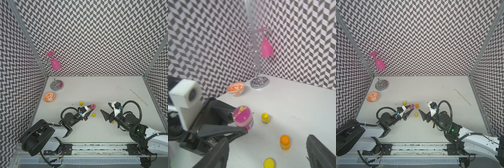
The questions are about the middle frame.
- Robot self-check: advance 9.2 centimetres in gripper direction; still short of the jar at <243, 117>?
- No.
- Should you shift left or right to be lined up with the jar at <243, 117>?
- Left.
